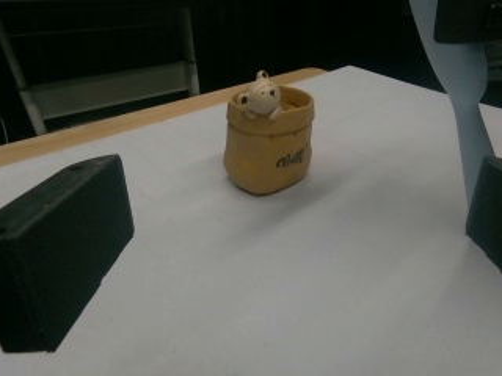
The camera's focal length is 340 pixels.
How far is the pouch-shaped holder from where the picture was taken? A rough figure will do. Reply in plain English. Answer: From the lens, the pouch-shaped holder is about 11 in away.
Looking at the picture, what's the actual width of the pouch-shaped holder? A rough figure will do. Reply in plain English. Answer: The width of the pouch-shaped holder is 3 in.
